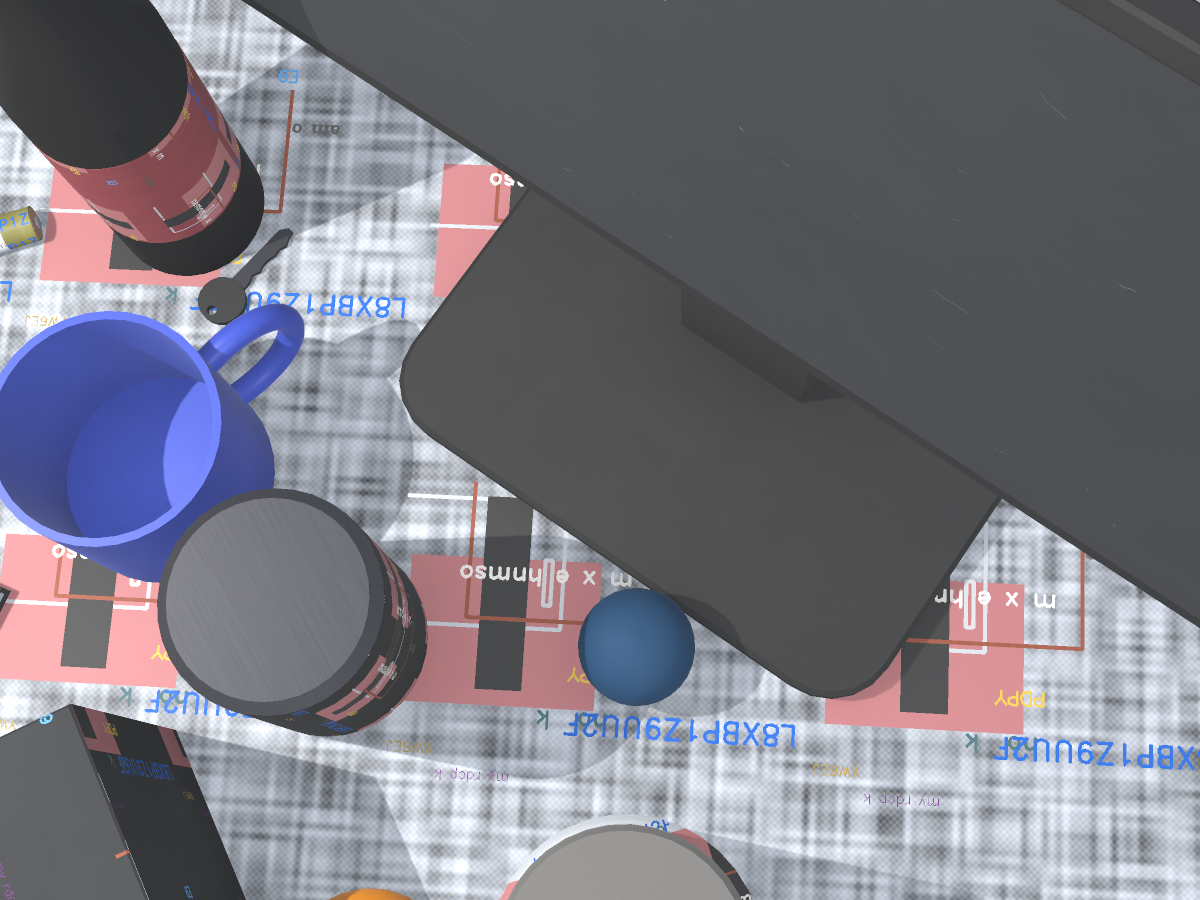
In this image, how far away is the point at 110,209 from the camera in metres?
0.651

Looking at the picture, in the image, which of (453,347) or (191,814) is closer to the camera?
(191,814)

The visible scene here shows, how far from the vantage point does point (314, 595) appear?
0.579 meters

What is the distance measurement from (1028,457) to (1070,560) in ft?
0.515

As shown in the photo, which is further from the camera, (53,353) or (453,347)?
(453,347)

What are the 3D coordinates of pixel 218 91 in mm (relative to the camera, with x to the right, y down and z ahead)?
(-156, -147, 739)

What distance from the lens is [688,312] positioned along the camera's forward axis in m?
0.676

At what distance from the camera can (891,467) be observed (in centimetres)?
68.2

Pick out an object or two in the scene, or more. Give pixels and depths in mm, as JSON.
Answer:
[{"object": "monitor", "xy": [848, 242], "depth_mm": 474}, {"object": "mug", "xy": [135, 431], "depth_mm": 705}]

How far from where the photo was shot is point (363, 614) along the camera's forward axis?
22.73 inches

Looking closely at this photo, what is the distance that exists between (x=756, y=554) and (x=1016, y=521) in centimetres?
10.0

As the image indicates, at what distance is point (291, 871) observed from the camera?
0.669 m

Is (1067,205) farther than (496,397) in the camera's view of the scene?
No

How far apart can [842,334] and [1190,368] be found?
0.152 m

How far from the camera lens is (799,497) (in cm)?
68.1

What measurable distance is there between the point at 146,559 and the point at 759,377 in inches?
9.34

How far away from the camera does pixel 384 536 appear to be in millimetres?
695

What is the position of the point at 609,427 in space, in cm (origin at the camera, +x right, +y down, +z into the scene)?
(0.4, -0.9, 69.0)
